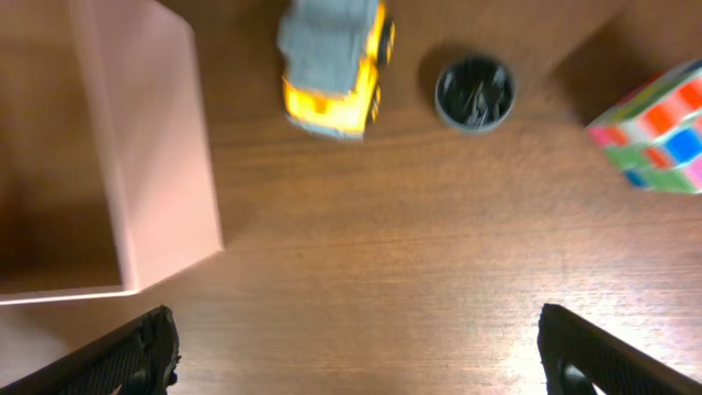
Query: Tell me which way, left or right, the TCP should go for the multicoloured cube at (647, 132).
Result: Right.
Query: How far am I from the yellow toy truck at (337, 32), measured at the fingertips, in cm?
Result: About 16.4 centimetres.
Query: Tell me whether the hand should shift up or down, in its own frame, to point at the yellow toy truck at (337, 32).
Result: Up.
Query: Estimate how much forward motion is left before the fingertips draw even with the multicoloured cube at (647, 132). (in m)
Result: About 0.121 metres.
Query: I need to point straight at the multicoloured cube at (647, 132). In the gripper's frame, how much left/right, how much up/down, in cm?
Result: Right by 16.5 centimetres, up by 2.3 centimetres.
